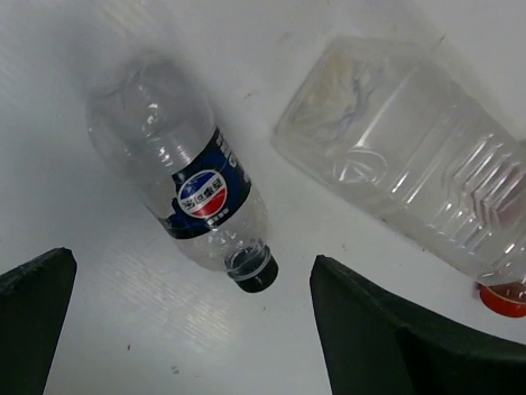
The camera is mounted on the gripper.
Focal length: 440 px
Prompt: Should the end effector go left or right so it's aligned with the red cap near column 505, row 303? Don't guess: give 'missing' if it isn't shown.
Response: right

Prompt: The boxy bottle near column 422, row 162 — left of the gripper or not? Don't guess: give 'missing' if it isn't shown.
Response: no

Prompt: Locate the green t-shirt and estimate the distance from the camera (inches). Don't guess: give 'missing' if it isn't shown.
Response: missing

